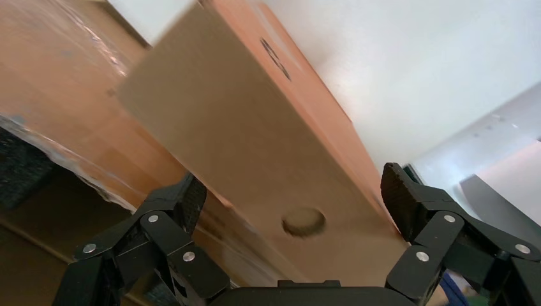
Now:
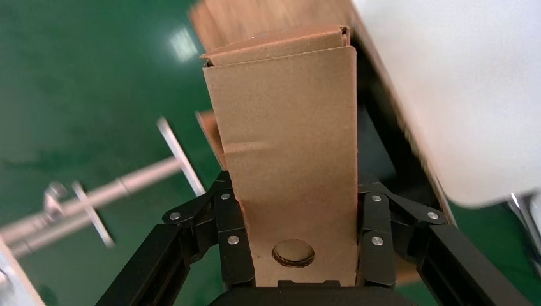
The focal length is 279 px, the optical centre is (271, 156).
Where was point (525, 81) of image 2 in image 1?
[354, 43]
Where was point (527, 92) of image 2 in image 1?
[360, 57]
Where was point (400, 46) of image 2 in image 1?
[171, 17]
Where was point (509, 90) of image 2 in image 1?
[339, 59]
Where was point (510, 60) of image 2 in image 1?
[329, 16]
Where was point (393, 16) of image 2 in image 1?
out of view
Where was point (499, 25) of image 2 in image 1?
out of view
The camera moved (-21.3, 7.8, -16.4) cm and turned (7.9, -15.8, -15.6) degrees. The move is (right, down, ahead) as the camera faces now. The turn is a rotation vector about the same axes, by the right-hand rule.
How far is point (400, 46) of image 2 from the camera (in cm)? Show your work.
In image 1: (171, 17)
Lens distortion: small
With the camera's turn undone = (171, 17) rotated by (-7.9, 15.8, 15.6) degrees = (286, 57)
Parallax in x = 286 − 400 = -114 px
Pixels from centre = 286 − 271 = 15 px
Depth = (focal length × move right − pixels from centre × move ahead) ÷ parallax = (279 × (-21.3) − 15 × (-16.4)) ÷ (-114) = (-5942.7 − (-246)) ÷ (-114) = -5696.7 ÷ (-114) = 50.0 cm
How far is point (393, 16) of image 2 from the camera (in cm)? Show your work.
In image 1: out of view, so can't triangulate
Depth by eye ≈ 47.7 cm
